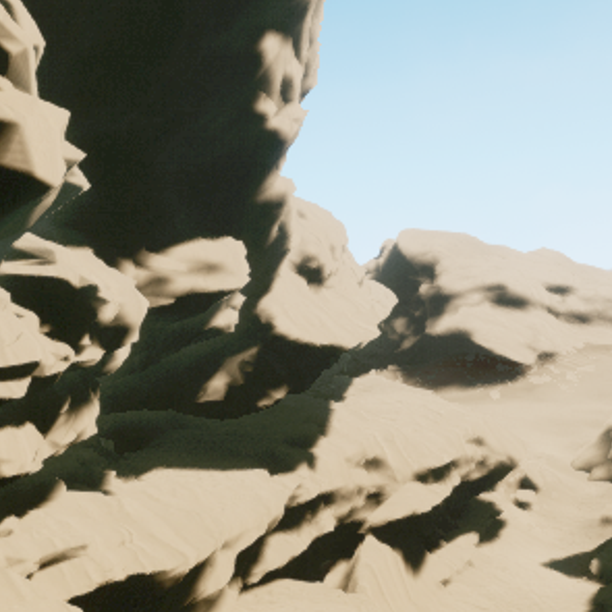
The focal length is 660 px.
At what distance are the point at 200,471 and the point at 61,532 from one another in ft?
42.2

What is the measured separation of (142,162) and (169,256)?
14.1ft

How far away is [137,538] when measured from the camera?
23.1m

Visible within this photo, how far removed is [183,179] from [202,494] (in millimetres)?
13988

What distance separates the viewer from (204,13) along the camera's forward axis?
1044 inches

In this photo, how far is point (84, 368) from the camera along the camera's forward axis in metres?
22.5

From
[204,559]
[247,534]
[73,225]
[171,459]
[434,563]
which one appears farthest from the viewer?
[434,563]

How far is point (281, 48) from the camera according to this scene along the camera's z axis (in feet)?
103

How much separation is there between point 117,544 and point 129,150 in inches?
605

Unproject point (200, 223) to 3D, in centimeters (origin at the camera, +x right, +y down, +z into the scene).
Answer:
(-520, -430, 3260)

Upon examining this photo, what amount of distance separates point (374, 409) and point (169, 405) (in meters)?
16.9

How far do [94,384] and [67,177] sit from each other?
42.3 ft

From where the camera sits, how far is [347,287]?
44.2 metres

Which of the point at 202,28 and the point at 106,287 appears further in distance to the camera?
the point at 202,28

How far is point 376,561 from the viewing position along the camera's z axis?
3438 centimetres

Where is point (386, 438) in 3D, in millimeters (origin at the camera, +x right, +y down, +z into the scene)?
(4748, 7356, 40276)

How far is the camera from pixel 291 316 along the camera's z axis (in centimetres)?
3790

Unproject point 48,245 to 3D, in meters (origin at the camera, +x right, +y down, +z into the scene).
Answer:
(-7.53, -1.91, 19.68)

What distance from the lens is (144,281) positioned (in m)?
27.5

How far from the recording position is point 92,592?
20172mm

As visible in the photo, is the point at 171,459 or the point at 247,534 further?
the point at 171,459

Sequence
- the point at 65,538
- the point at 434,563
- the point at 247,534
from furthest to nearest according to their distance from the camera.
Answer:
the point at 434,563
the point at 247,534
the point at 65,538
